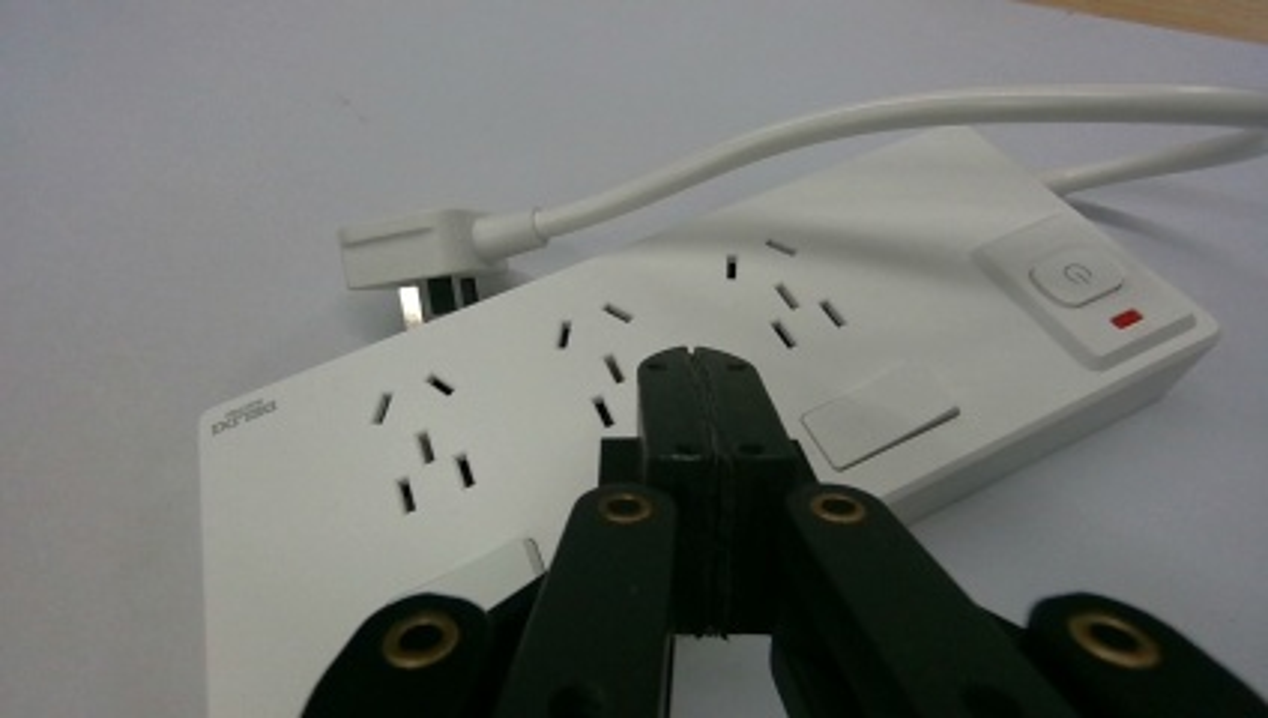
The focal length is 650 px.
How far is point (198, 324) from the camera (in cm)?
19.8
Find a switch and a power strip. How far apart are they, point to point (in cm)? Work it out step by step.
Switch: pixel (901, 405), depth ≈ 13.1 cm
Power strip: pixel (952, 330), depth ≈ 14.1 cm
Offset in the image plane ≈ 2.2 cm
Depth offset = 14.1 − 13.1 = 1.0 cm
Straight-line distance = √(offset in the image plane² + depth offset²) = √(2.2² + 1.0²) = 2.4 cm
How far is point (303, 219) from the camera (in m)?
0.221
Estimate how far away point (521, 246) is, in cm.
16.6
